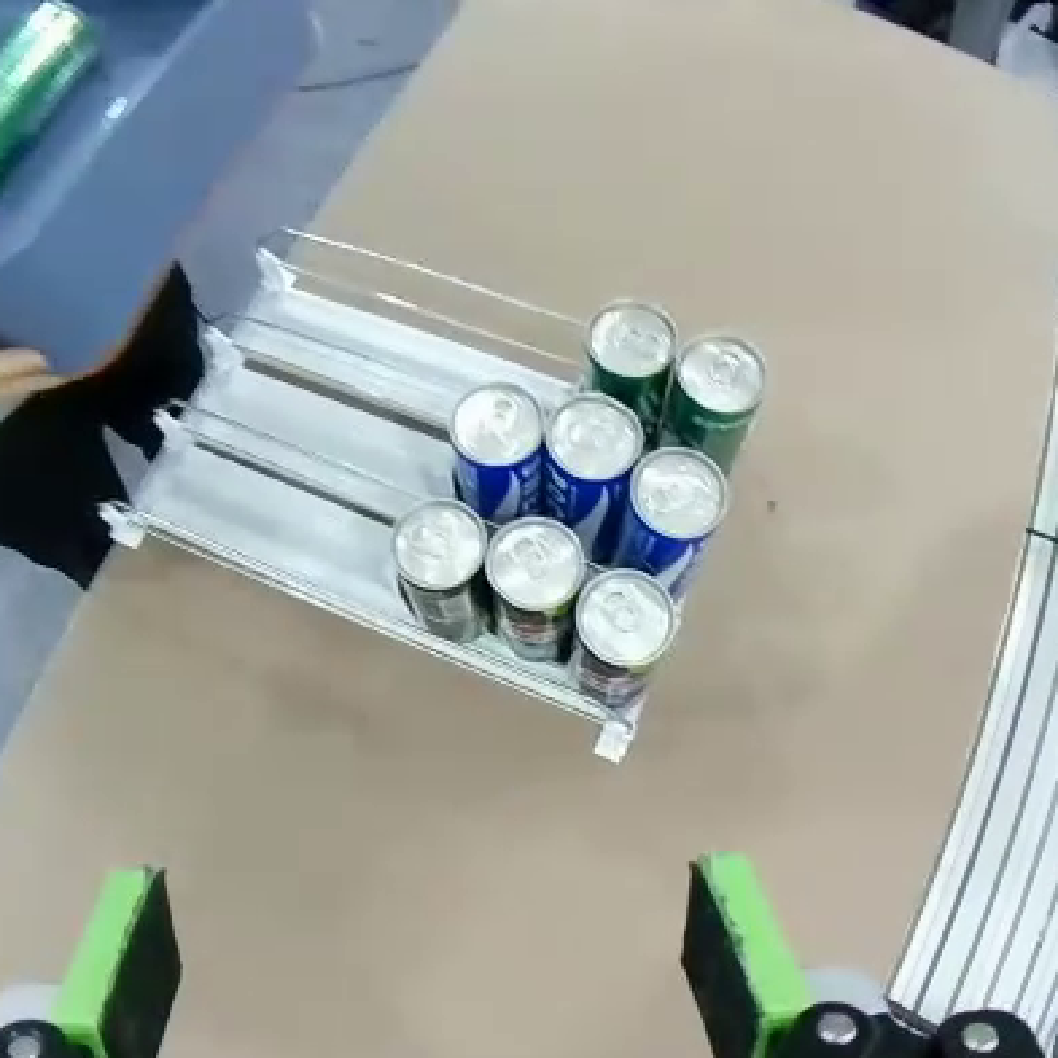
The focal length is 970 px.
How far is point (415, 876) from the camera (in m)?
0.58
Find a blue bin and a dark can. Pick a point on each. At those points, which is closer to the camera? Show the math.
Blue bin: at (55, 267), depth ≈ 39.6 cm
Dark can: at (531, 555), depth ≈ 50.4 cm
Compare the depths: 39.6 < 50.4
Answer: blue bin
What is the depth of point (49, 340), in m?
0.43
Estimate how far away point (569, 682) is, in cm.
58.9
